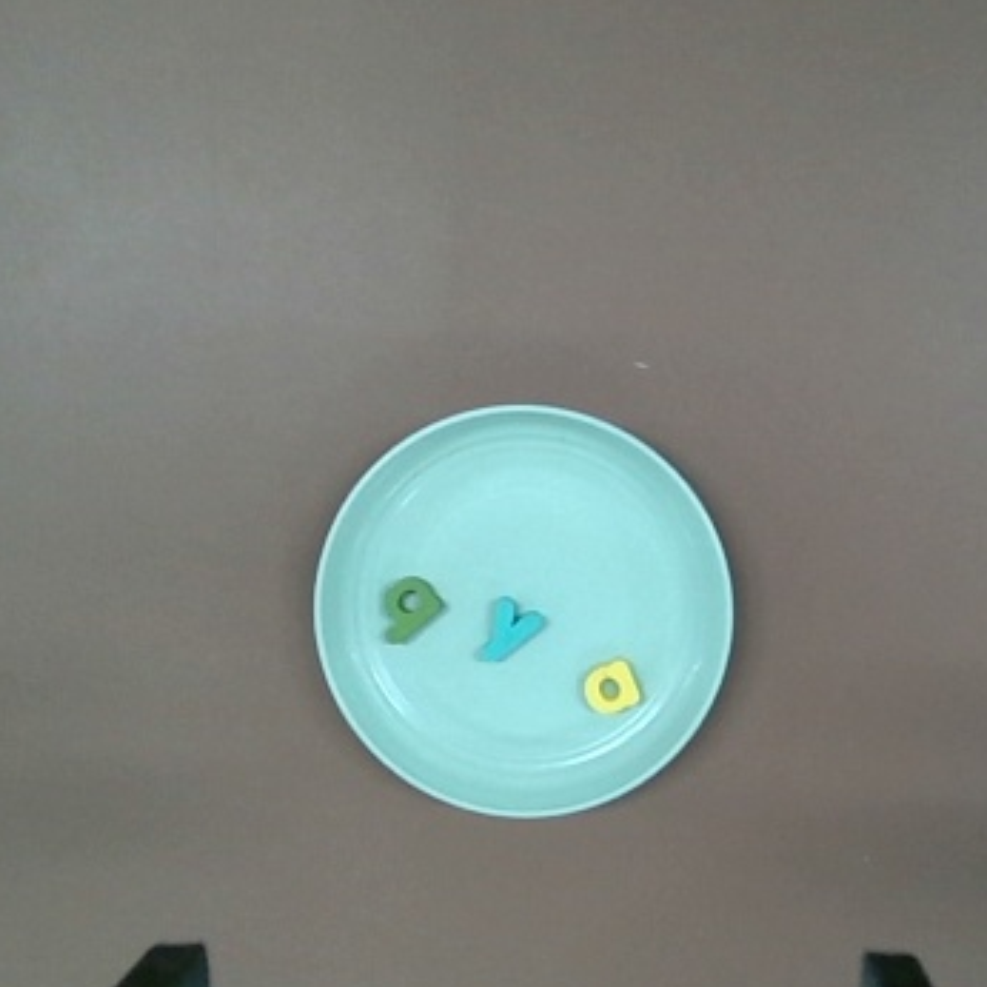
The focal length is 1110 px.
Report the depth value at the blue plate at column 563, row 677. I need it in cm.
I'd say 54.7 centimetres.

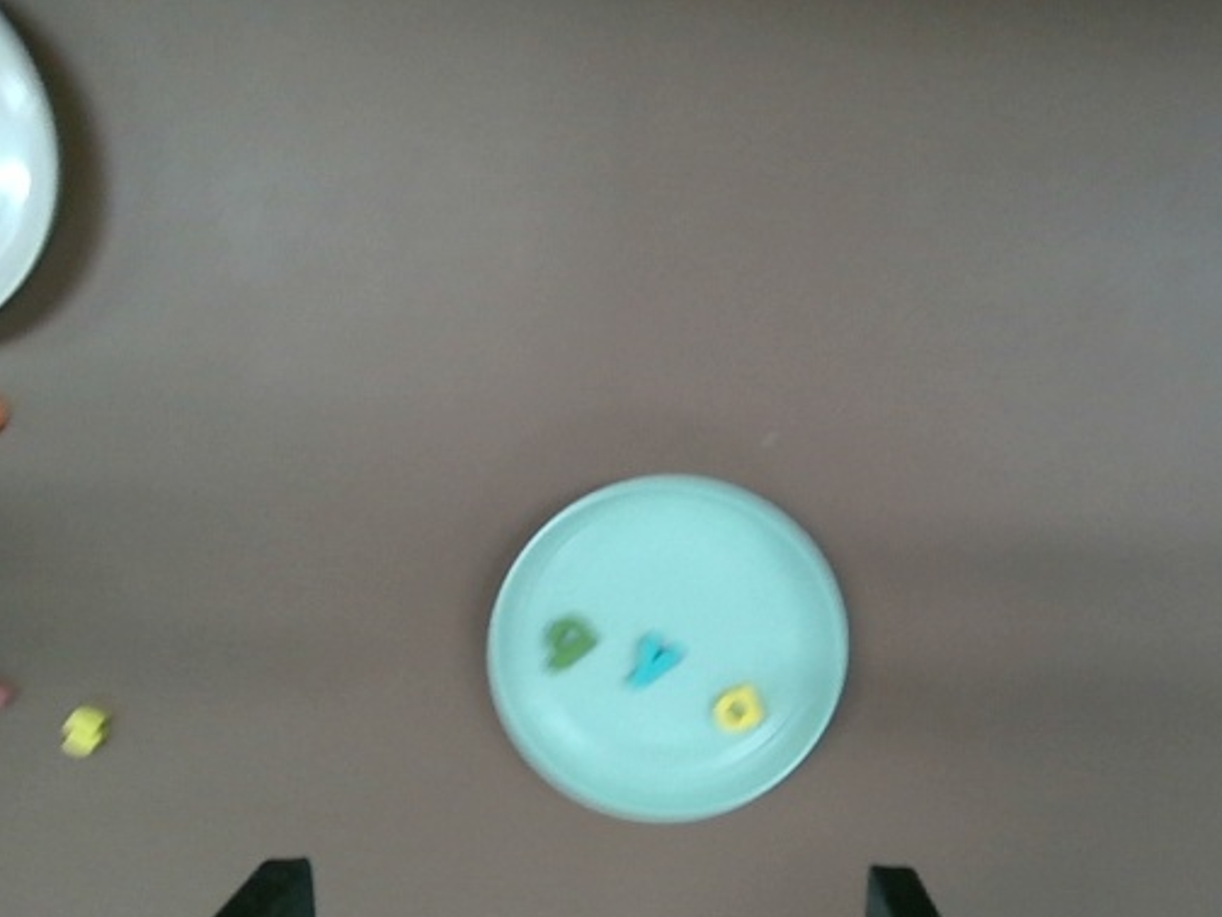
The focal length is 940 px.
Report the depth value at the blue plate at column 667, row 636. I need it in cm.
I'd say 54.2 centimetres.

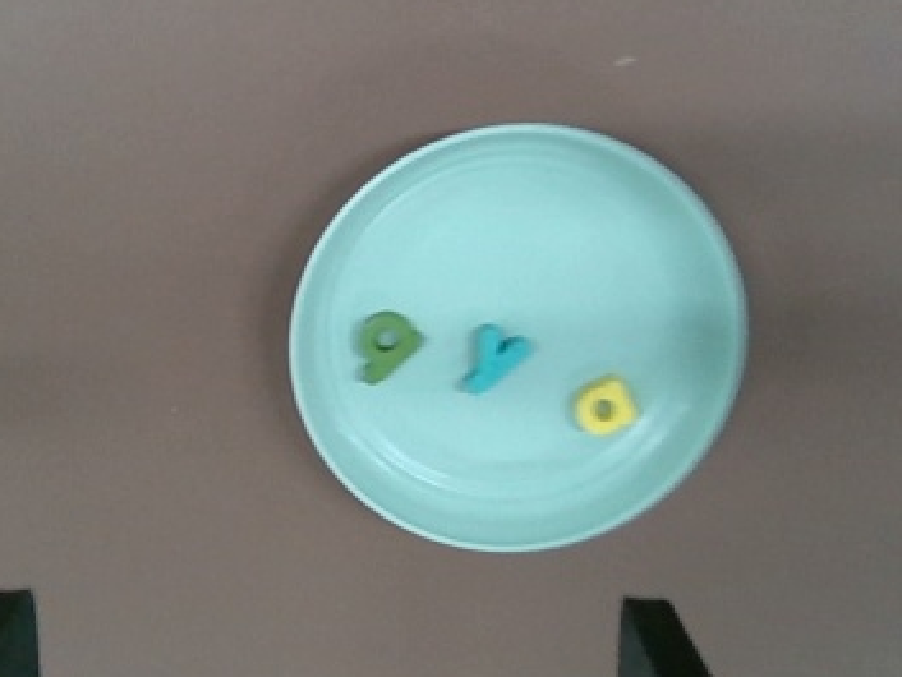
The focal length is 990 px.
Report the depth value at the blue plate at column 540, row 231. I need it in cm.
I'd say 43.7 centimetres.

